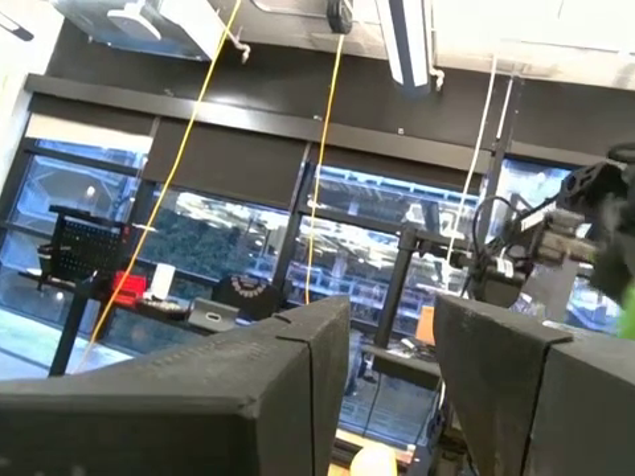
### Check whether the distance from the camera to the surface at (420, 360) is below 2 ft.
no

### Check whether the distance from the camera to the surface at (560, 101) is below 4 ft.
no

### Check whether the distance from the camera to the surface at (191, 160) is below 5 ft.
no

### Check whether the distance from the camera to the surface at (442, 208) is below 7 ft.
no

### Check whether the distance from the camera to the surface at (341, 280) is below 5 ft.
no

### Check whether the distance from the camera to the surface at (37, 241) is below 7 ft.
no

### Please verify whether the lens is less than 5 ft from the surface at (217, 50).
no

